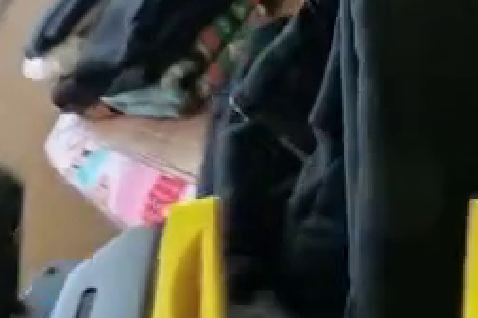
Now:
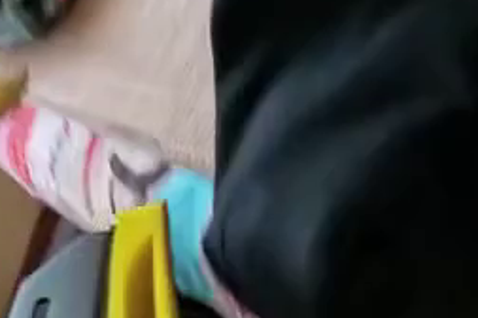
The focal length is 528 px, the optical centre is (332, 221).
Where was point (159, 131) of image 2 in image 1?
hidden
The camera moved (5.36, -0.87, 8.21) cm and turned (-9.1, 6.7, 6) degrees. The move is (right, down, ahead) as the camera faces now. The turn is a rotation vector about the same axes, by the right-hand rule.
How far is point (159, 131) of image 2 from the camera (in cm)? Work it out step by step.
Match in image 1: hidden, so can't triangulate
Depth ≈ 34.4 cm
